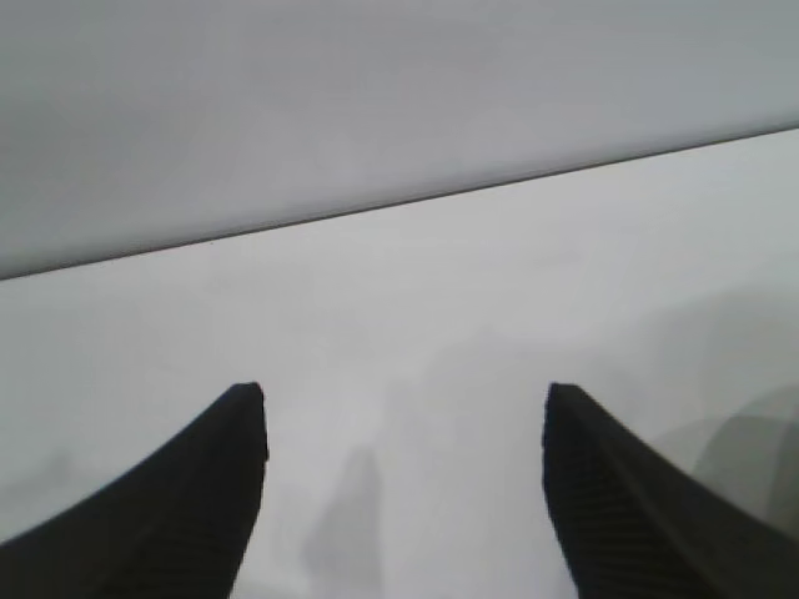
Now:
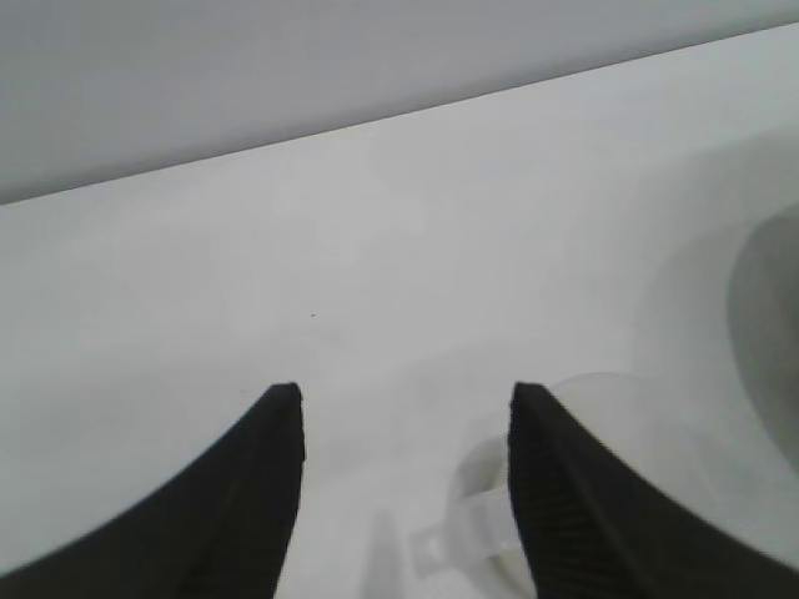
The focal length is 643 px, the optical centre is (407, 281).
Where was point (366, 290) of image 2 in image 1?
hidden
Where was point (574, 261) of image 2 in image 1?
[498, 447]
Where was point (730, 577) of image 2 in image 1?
on the gripper
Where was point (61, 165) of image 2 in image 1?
out of view
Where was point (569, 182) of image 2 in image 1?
[505, 323]
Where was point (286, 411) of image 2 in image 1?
on the gripper
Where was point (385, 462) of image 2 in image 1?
out of view
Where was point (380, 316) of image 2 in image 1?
hidden
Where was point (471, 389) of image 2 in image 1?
out of view
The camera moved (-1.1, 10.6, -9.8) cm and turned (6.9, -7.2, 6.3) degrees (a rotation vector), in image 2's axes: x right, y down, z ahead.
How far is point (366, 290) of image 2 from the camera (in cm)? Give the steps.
In image 1: hidden, so can't triangulate
Depth ≈ 33.9 cm
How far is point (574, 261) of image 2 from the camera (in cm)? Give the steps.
In image 1: (498, 447)
Lens distortion: small
Without the rotation = (498, 447) rotated by (-6.9, 7.2, -6.3) degrees = (611, 522)
Parallax in y = 522 - 261 = 261 px
Pixels from centre = 522 - 281 = 241 px
Depth = (focal length × move down - pixels from centre × move ahead) / parallax = (643 × 10.6 - 241 × (-9.8)) / 261 = (6815.8 - (-2361.8)) / 261 = 9177.6 / 261 = 35.2 cm
